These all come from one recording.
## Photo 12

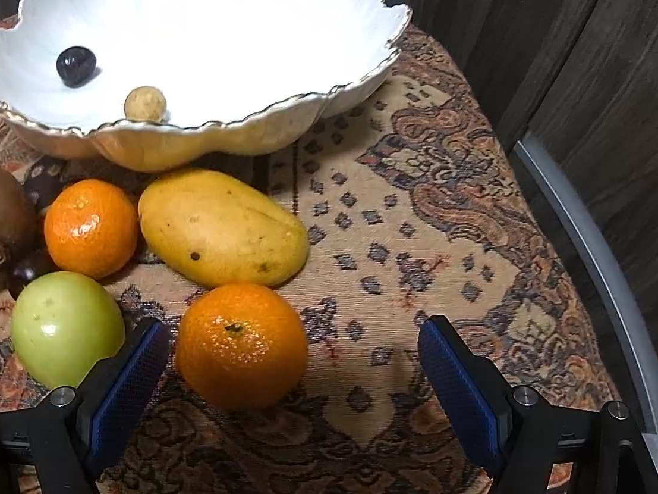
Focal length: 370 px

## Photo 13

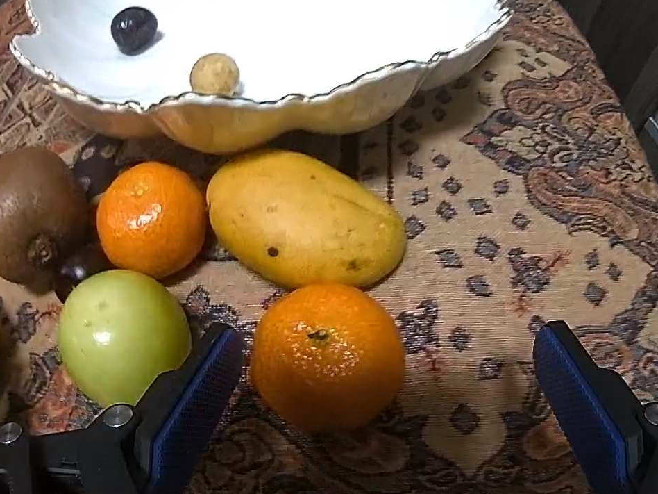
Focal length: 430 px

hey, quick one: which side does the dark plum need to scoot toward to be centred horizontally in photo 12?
right
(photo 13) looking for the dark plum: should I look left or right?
left
